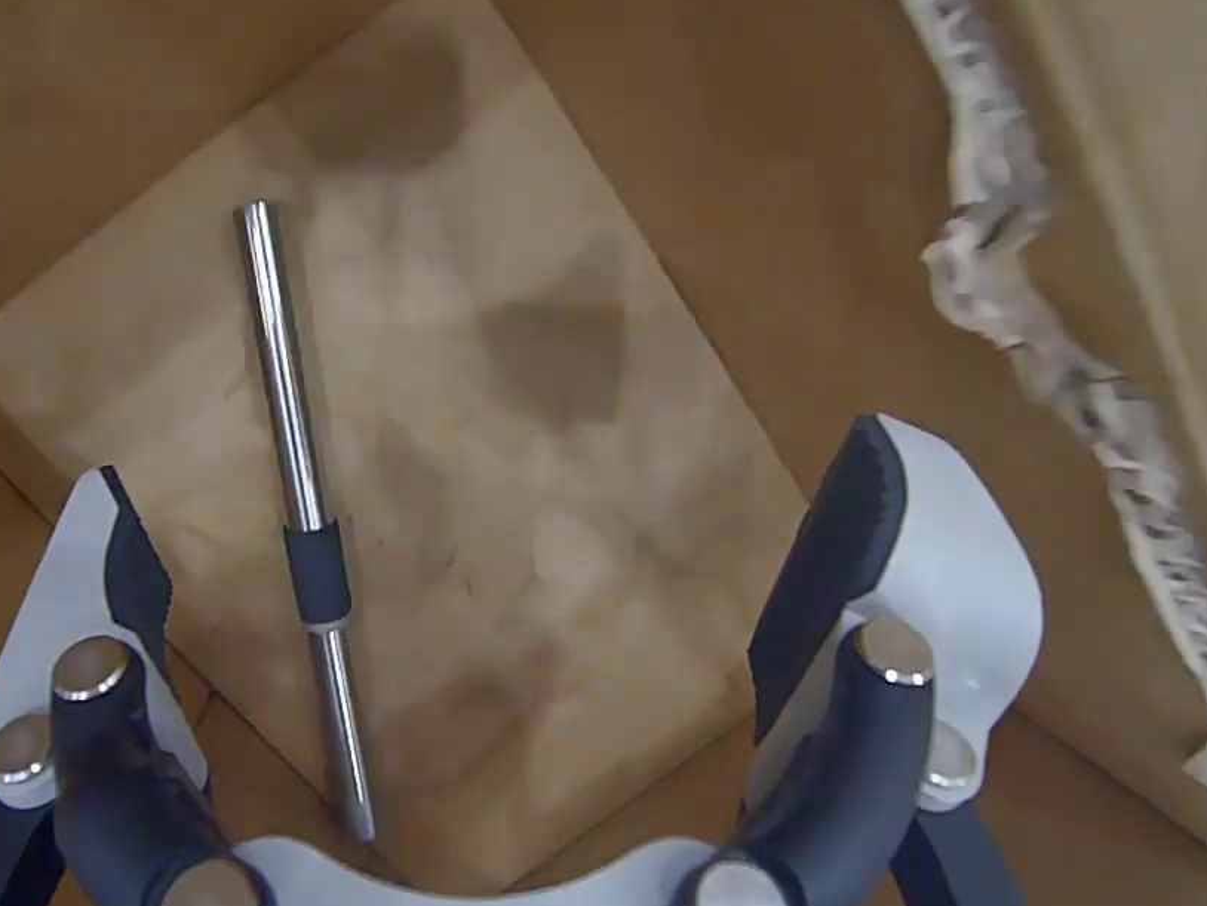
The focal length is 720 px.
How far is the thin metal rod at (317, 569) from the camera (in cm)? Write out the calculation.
True size ≈ 22.7 cm
Edges: (256, 201), (363, 841)
Size in the image = sqrt((363 - 256)^2 + (841 - 201)^2) = 649 px
Depth = focal length * true size / size in the image = 720 * 22.7 / 649 = 25.2 cm
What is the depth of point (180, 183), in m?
0.219
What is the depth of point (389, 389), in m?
0.244
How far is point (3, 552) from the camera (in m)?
0.201
